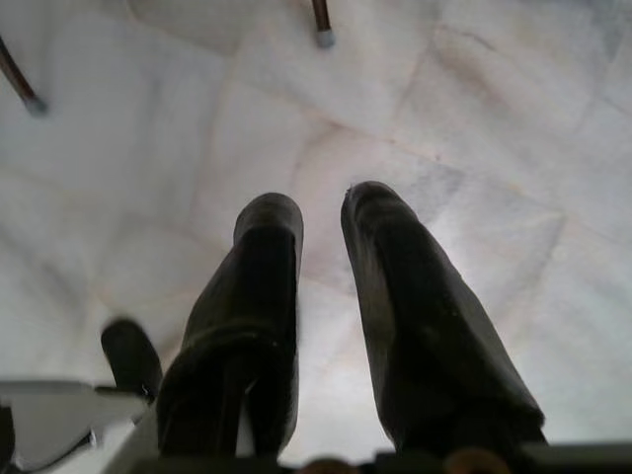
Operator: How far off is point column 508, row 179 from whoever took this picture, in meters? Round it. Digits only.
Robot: 0.62
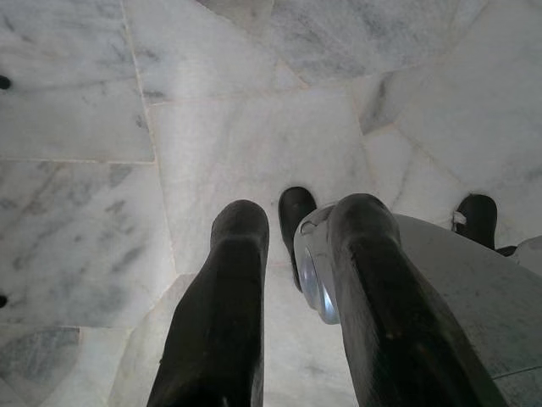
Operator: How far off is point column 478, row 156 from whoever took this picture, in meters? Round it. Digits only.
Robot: 0.59
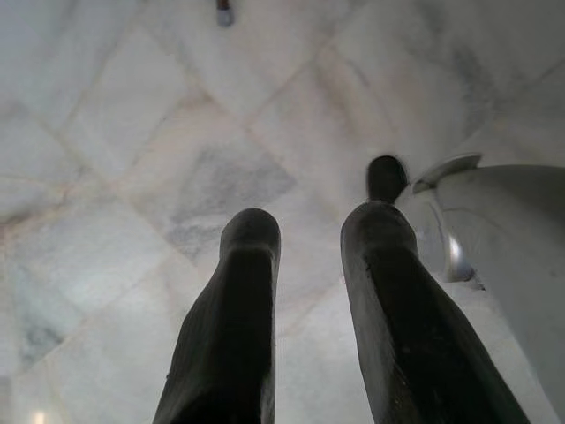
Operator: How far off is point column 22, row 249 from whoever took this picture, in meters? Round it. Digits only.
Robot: 0.67
